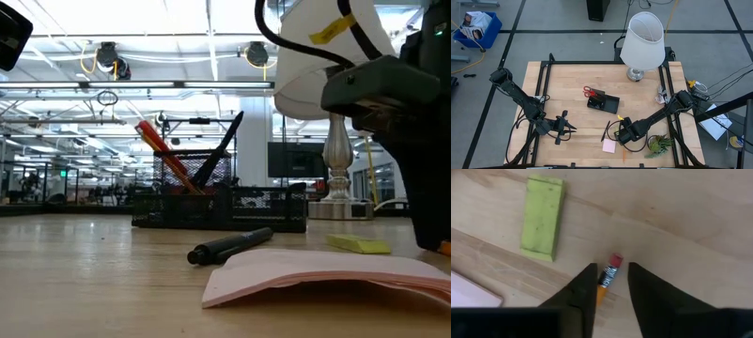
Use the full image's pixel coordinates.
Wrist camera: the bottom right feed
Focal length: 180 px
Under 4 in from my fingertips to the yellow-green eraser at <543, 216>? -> yes
